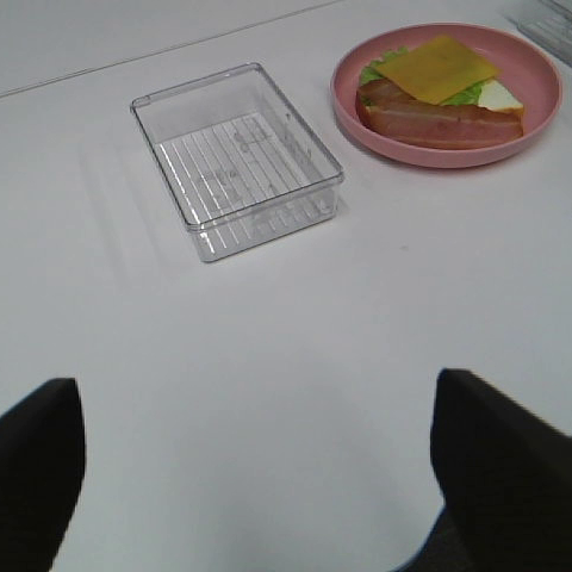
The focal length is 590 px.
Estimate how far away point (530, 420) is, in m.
0.095
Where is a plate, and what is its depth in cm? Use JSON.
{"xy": [530, 76], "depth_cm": 57.1}
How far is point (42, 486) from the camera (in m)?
0.099
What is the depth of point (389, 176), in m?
0.525
